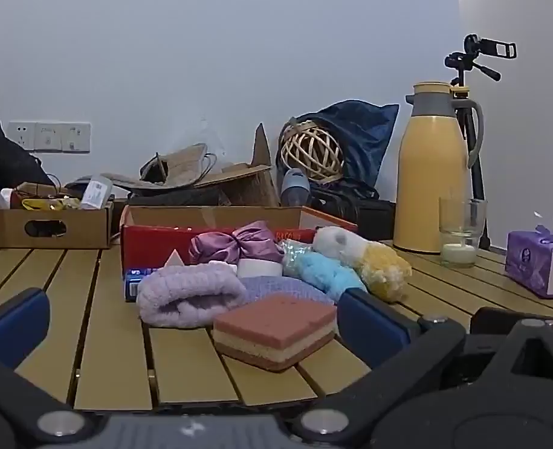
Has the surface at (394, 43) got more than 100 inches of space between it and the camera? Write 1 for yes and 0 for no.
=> 0
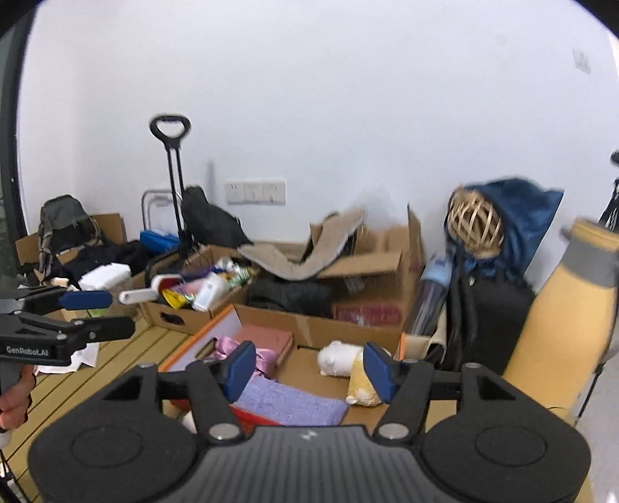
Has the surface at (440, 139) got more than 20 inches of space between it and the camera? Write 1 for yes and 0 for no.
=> 1
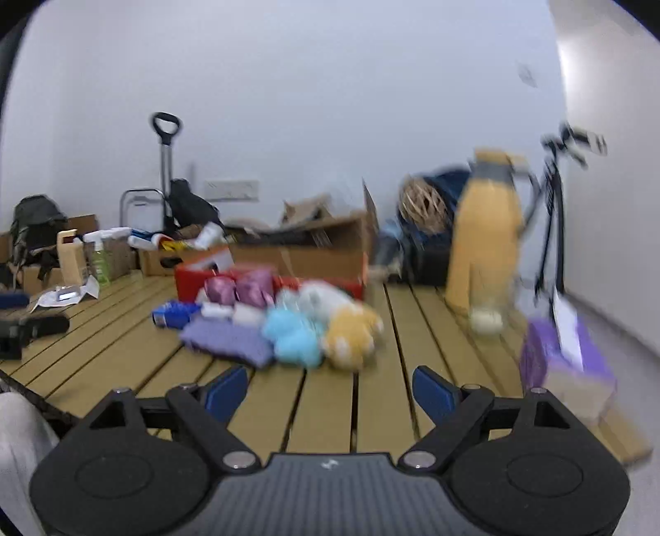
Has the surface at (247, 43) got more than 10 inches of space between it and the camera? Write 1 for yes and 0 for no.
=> 1
